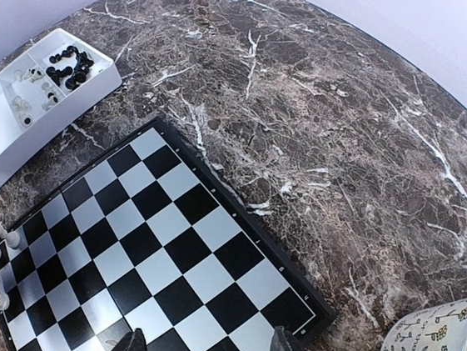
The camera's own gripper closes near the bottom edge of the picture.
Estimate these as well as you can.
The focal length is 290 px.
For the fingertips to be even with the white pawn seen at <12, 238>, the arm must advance 16.3 cm.
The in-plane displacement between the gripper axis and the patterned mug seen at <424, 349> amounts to 13.7 cm right and 5.2 cm down.
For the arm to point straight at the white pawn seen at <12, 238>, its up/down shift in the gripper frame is 6.7 cm down.
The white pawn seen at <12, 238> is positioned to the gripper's left.
